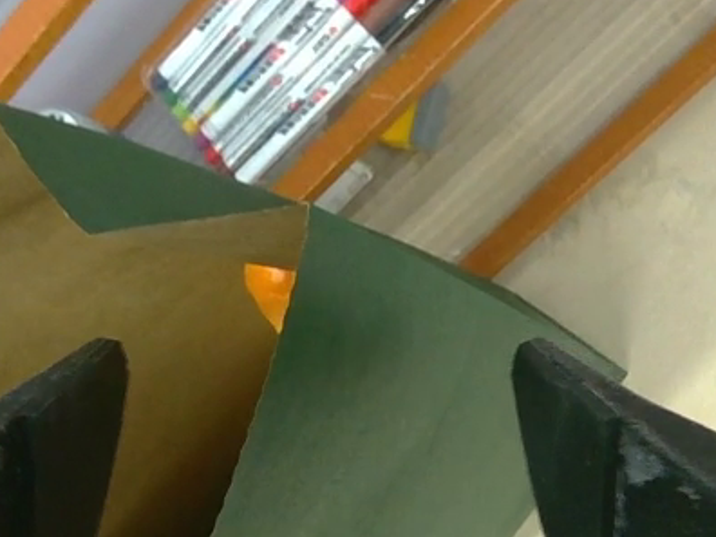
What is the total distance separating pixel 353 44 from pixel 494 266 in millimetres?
166

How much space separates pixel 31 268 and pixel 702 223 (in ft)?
1.191

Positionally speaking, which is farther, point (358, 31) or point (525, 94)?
point (525, 94)

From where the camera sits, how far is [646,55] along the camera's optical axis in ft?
1.540

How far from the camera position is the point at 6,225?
17.9 centimetres

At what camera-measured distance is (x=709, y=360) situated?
1.390 feet

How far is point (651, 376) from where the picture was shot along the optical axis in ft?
1.424

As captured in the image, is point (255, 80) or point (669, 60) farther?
point (669, 60)

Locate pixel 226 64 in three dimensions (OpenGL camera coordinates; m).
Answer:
(-0.066, 0.103, -0.392)

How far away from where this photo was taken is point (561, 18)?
1.628 feet

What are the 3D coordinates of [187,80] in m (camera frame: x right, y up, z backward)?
(-0.089, 0.097, -0.402)

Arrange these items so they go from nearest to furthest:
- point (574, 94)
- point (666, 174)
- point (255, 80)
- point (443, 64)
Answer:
1. point (443, 64)
2. point (255, 80)
3. point (666, 174)
4. point (574, 94)

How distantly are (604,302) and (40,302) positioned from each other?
32.8 centimetres

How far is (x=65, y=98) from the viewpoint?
1.417 ft

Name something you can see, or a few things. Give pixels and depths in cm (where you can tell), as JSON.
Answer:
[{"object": "paper bag", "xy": [395, 445]}, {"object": "wooden rack", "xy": [559, 2], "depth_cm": 49.9}]

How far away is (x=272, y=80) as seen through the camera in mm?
378

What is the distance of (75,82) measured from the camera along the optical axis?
427mm
